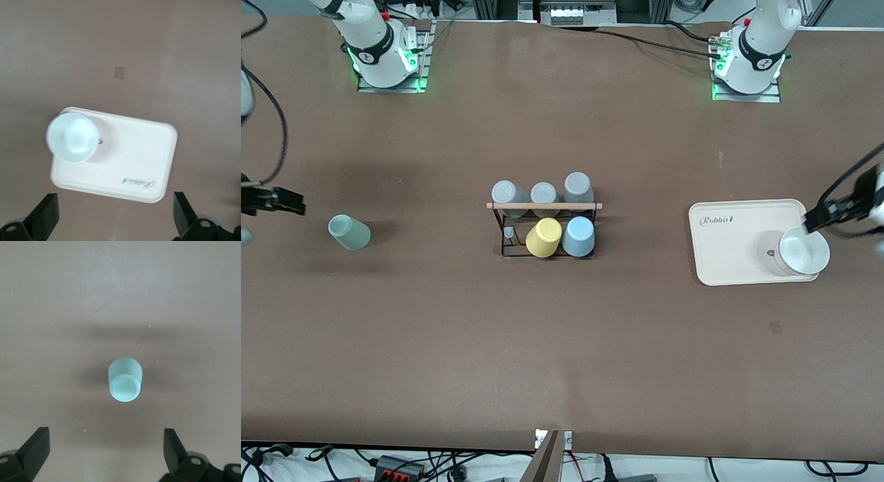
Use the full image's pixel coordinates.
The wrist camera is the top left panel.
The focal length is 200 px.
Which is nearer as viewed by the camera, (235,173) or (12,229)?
(12,229)

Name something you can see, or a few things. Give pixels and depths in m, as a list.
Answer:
- tray (132, 161): 0.515 m

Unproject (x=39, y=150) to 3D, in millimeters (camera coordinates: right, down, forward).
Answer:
(-214, 79, 521)

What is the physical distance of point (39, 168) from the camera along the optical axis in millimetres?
527

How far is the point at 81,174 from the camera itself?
20.67 inches

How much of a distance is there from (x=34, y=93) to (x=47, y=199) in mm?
417

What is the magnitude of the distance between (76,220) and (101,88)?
14.63 inches

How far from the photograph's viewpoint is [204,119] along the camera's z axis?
1.631ft

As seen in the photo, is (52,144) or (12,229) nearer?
(12,229)

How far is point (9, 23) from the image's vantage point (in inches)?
19.00

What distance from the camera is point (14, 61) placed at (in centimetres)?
49.4

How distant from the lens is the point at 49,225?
0.136m

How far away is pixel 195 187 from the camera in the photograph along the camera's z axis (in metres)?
0.521

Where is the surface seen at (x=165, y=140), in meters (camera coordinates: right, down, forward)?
(0.119, 0.051, 0.505)

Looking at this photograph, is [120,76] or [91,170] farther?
[91,170]

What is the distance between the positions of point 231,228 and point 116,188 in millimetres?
350

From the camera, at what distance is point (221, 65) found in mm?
478

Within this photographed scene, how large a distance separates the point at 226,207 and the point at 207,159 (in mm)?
154
